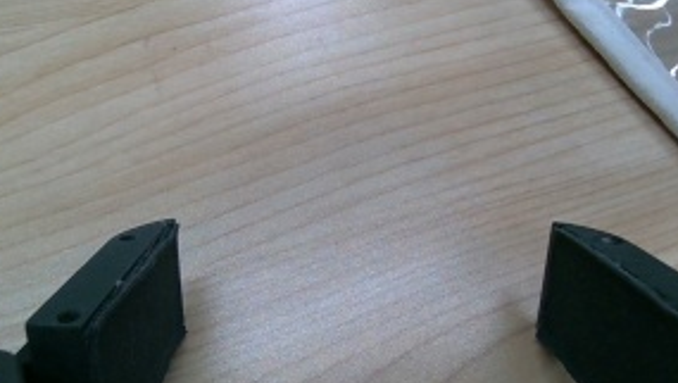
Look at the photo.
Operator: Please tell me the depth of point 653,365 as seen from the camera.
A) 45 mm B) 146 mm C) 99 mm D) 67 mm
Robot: D) 67 mm
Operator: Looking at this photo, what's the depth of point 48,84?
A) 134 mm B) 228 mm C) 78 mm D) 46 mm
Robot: A) 134 mm
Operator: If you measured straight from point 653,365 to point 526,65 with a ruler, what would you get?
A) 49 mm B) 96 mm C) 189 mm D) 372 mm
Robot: B) 96 mm
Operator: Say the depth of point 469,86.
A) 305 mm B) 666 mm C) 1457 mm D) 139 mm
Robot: D) 139 mm
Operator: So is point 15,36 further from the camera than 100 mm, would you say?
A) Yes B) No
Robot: A) Yes
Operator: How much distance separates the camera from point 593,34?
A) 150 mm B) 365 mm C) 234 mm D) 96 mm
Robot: A) 150 mm
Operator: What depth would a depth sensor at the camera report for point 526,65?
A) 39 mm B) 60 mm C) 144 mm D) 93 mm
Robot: C) 144 mm
